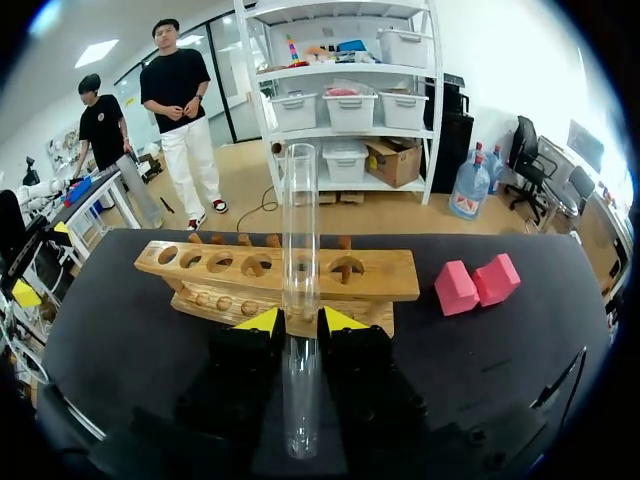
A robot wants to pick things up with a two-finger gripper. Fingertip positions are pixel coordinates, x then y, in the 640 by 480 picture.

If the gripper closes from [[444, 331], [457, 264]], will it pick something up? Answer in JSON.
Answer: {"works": true}

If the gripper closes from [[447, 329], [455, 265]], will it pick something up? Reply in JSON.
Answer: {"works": true}

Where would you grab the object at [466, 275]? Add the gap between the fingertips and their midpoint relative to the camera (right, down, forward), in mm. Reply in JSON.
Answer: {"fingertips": [[431, 271], [479, 315]], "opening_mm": 75, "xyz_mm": [154, 63, 171]}

